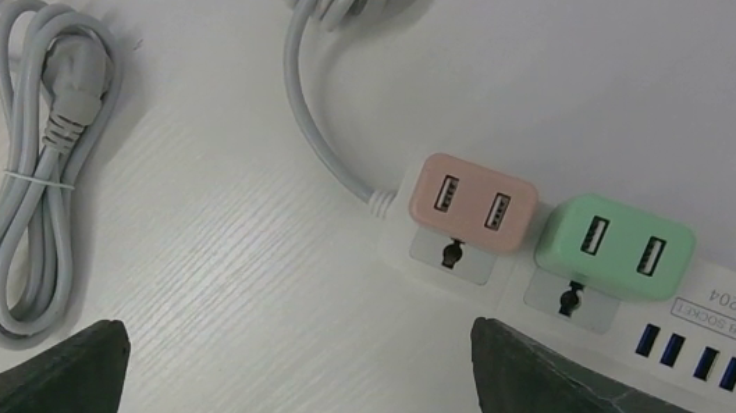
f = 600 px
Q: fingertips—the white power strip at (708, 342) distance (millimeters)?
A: 175 mm
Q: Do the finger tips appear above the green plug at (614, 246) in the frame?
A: No
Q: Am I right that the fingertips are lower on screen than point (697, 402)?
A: No
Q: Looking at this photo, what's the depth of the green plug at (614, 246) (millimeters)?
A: 193 mm
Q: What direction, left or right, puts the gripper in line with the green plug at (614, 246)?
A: Right
